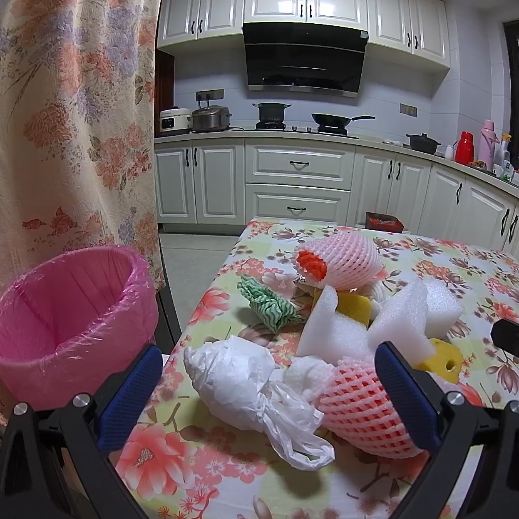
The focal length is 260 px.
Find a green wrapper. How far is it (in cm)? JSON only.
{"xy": [270, 302], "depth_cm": 29.3}
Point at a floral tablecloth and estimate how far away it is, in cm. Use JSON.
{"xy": [458, 266], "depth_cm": 44.3}
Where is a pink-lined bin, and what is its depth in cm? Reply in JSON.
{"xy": [66, 308], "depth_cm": 32.3}
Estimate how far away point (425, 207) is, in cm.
158.0
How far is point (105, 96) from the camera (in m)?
0.329
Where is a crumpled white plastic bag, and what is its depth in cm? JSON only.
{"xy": [245, 379], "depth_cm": 17.8}
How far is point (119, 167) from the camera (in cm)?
44.1
